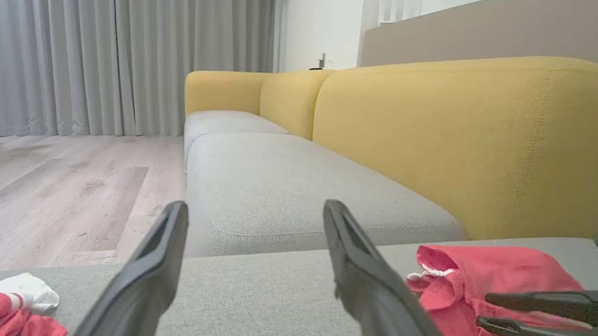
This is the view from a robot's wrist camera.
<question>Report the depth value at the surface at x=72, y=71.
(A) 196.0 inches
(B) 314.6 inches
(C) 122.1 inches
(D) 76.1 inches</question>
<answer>C</answer>
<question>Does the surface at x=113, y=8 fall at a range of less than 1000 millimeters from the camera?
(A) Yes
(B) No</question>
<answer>B</answer>
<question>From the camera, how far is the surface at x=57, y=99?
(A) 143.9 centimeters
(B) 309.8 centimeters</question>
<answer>B</answer>
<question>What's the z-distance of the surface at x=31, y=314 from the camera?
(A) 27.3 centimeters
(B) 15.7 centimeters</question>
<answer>A</answer>
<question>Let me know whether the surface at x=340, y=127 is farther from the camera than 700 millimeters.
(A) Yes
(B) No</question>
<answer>A</answer>
